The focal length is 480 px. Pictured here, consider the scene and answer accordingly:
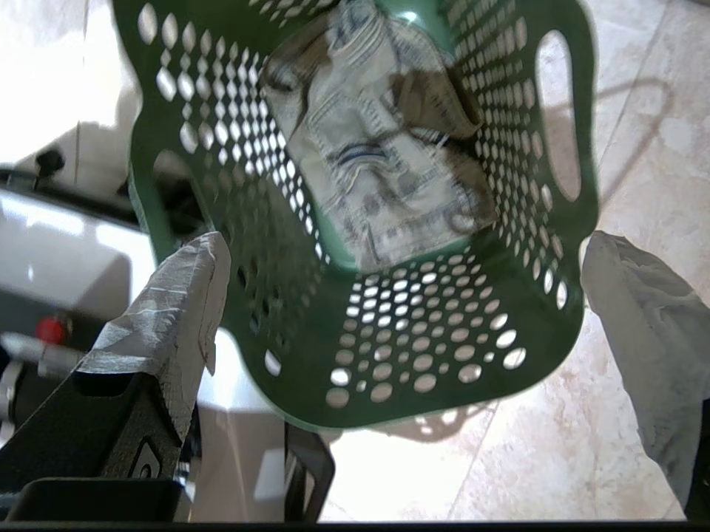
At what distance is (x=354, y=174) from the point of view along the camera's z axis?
571 mm

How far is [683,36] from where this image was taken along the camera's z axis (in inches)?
22.01

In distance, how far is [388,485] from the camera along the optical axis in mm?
827

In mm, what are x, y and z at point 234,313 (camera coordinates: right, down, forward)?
(-96, 38, 373)

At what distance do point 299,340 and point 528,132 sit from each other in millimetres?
290

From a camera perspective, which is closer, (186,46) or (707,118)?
(186,46)

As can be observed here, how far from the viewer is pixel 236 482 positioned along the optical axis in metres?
0.513

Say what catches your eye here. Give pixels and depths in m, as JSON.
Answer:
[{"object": "basket", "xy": [407, 369], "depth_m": 0.446}]

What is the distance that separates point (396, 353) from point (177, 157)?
0.272m

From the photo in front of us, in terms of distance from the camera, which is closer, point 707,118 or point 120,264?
point 120,264

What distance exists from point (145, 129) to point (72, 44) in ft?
1.405

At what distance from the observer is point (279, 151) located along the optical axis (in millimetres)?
586

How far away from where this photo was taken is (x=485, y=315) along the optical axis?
48.1 cm

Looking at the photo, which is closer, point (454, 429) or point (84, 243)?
point (84, 243)

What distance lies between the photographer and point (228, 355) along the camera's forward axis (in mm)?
449

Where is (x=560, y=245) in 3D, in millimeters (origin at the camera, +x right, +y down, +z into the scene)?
(158, -16, 358)

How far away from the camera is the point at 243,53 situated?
0.510 metres

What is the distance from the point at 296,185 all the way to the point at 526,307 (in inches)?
13.11
